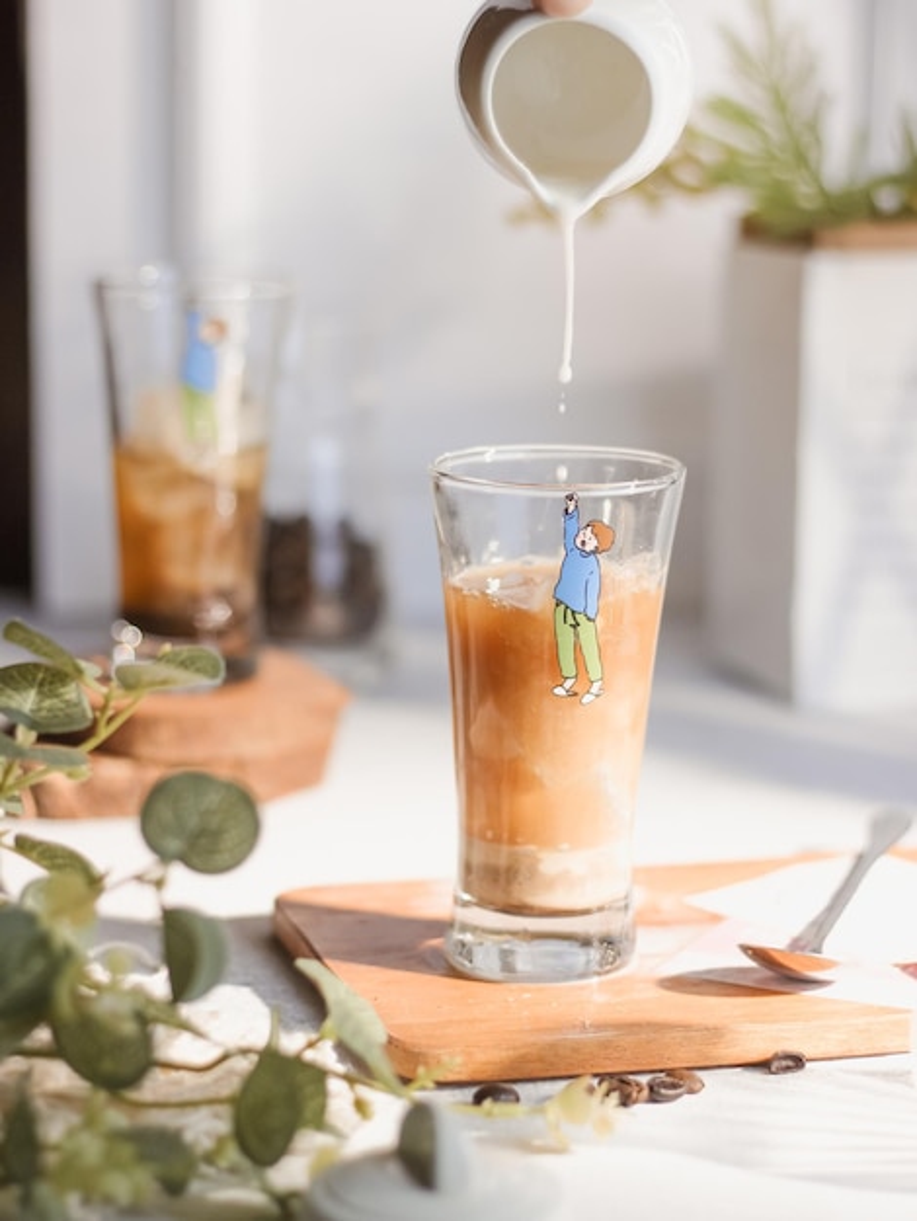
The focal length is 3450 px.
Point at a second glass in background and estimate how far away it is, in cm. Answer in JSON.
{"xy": [190, 453], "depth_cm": 127.6}
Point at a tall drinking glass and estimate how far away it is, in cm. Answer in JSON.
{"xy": [549, 697], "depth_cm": 97.4}
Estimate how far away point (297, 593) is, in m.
1.425
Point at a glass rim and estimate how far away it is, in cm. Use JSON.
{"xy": [555, 453], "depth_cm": 101.6}
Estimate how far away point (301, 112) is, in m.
1.513
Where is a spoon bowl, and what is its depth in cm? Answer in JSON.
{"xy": [793, 962], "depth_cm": 97.9}
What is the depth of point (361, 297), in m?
1.541
